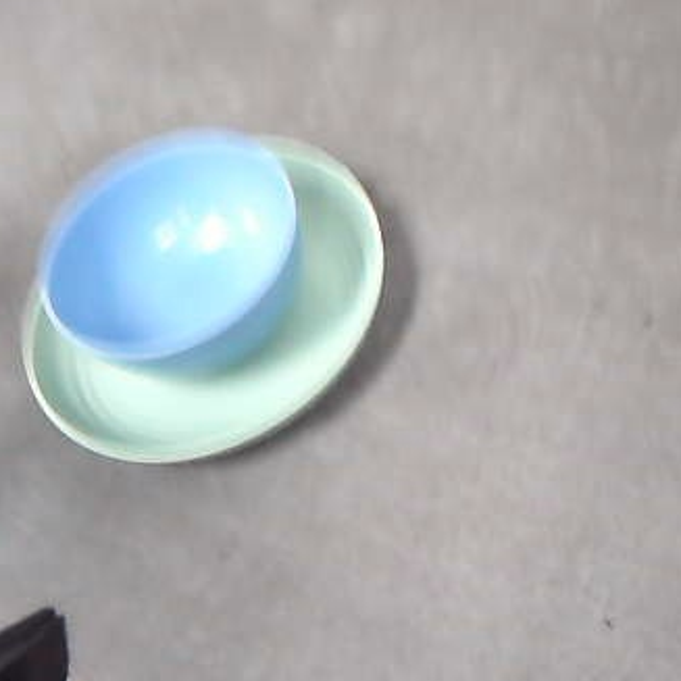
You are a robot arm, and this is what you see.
- the blue bowl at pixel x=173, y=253 side relative to gripper (left/right): Left.
- forward gap from fingertips along the approach axis to the green plate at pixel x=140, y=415: 35.7 cm.
- the green plate lateral side vs the fingertips: Left.
